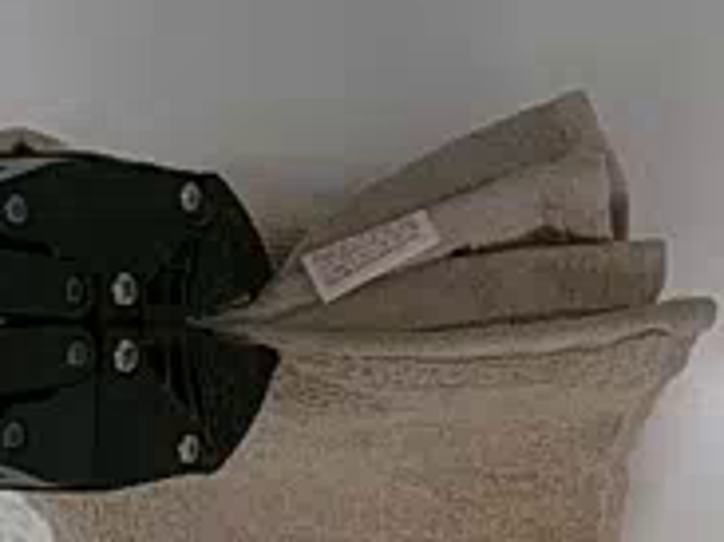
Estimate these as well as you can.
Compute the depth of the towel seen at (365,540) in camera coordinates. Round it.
Depth: 27 centimeters.

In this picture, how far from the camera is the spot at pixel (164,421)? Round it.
About 18 centimeters from the camera.

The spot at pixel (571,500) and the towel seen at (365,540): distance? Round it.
Looks like 7 centimeters.

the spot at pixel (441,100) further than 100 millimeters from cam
Yes.

